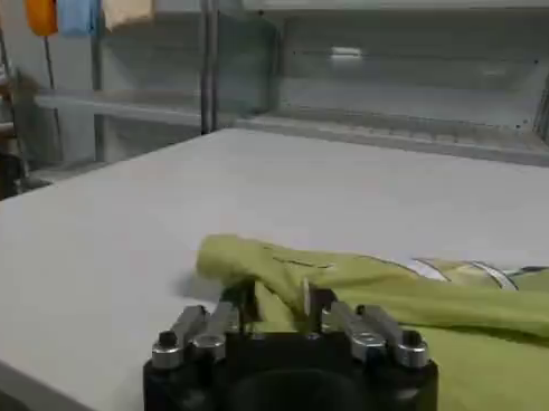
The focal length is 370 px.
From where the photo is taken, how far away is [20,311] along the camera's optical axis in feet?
0.726

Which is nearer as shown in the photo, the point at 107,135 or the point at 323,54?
the point at 323,54

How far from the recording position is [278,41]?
1416 mm

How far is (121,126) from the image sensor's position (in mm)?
1786

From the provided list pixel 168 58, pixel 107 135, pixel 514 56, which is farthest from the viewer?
pixel 107 135

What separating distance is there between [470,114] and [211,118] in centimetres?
86.8

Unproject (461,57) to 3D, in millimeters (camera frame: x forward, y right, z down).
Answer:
(1249, 615, -489)

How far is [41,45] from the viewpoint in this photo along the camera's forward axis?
5.040 ft

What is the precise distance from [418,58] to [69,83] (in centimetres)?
145.2

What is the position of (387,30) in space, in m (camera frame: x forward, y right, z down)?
(1.288, 0.385, -0.600)

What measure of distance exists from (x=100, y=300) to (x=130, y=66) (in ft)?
5.447

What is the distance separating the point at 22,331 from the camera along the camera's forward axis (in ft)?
0.675

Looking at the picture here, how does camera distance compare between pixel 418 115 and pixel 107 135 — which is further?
pixel 107 135

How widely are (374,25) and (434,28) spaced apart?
0.195 meters

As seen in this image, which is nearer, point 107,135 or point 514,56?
point 514,56

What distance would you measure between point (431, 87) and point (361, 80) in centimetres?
23.7

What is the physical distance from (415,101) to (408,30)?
0.233 metres

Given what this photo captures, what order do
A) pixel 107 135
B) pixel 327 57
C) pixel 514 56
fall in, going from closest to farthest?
pixel 514 56, pixel 327 57, pixel 107 135

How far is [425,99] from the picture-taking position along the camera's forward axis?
1319 mm

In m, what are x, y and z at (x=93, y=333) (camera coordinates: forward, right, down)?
(0.209, -0.106, 0.075)

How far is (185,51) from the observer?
1537 millimetres

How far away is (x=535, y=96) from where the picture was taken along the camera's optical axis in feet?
3.942

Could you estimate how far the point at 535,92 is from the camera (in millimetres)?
1205
